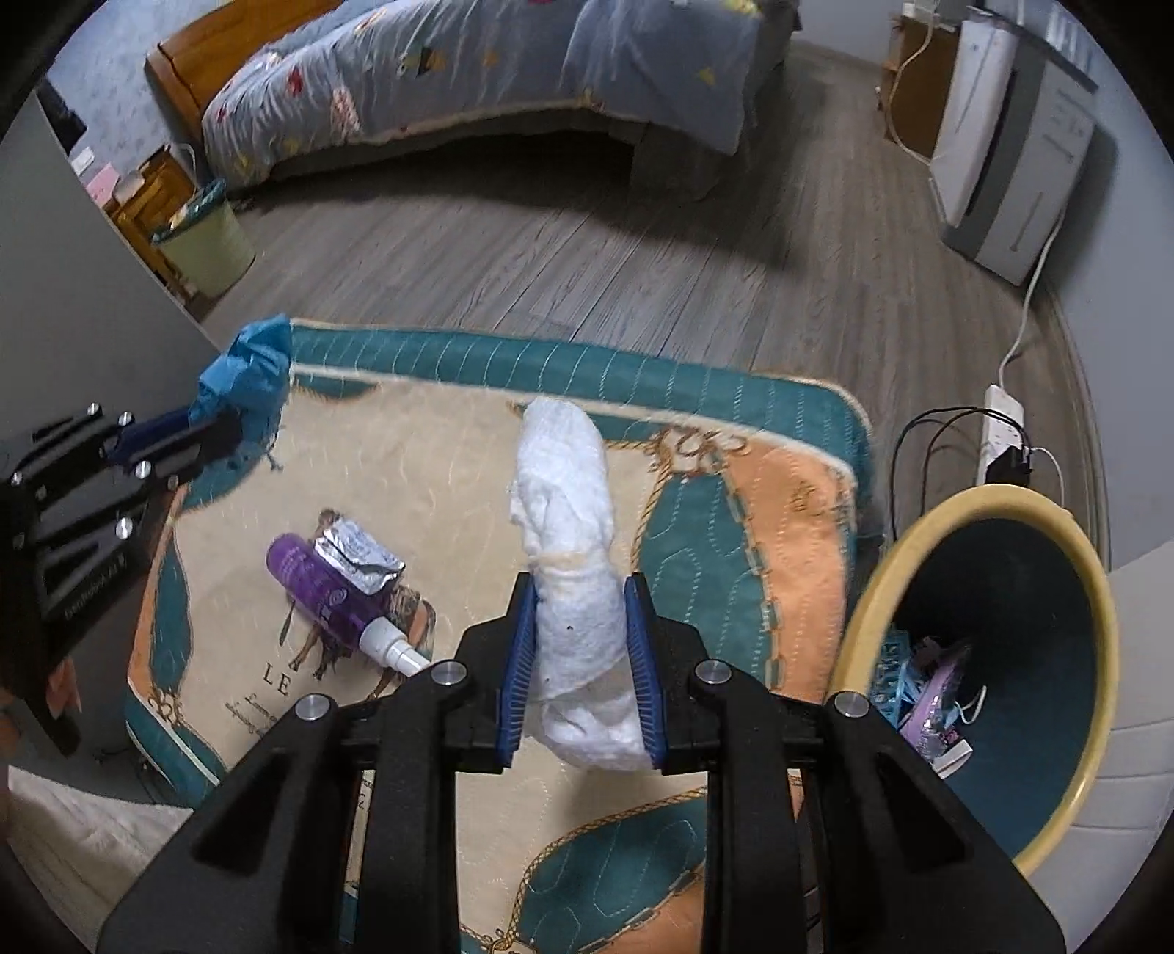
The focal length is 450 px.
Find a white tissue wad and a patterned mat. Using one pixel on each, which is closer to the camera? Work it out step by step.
White tissue wad: at (569, 529), depth ≈ 12.0 cm
Patterned mat: at (800, 529), depth ≈ 21.2 cm
Depths: 12.0 < 21.2
Closer: white tissue wad
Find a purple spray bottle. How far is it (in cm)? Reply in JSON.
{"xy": [323, 588], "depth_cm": 21.3}
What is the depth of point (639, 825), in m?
0.163
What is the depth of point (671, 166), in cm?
65.7
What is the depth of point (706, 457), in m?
0.230
